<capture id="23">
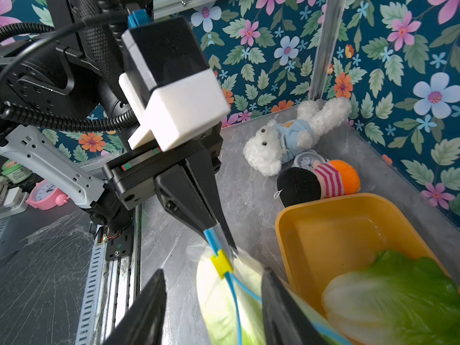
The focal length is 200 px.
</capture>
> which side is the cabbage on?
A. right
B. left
A. right
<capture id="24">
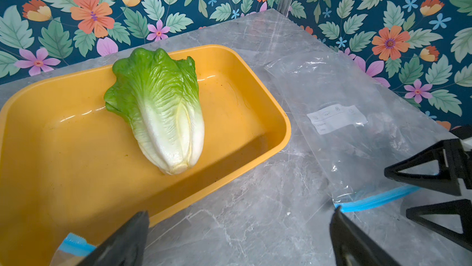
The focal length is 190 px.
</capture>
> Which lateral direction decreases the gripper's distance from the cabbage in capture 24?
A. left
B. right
A. left
